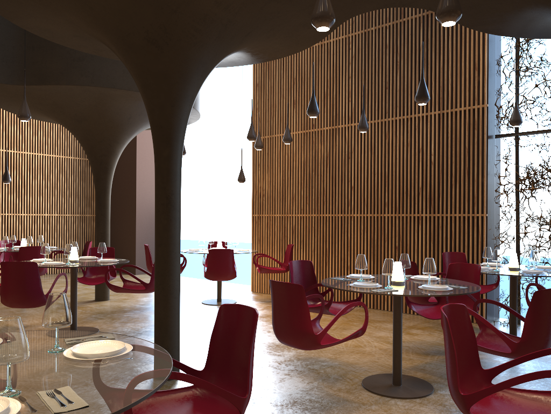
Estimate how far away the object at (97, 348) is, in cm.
242.2
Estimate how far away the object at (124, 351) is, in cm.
242.2
